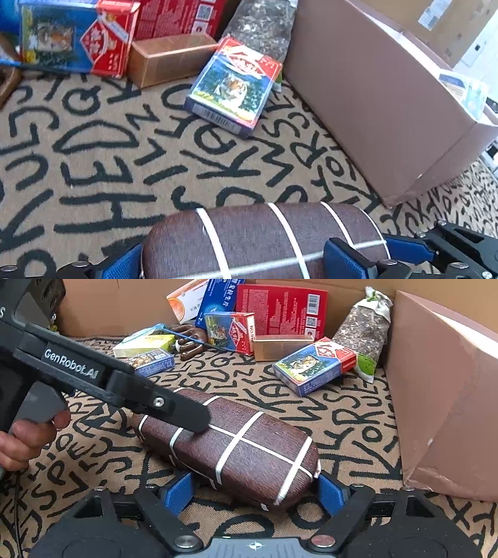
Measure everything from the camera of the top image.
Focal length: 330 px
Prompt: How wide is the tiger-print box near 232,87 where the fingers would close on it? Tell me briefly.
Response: Maybe 6.0 cm.

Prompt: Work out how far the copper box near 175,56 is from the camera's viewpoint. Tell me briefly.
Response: 24.7 cm or so.

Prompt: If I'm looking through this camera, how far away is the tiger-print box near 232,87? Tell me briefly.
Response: Somewhere near 26.4 cm.

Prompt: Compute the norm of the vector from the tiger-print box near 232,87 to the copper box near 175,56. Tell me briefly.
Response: About 5.3 cm apart.

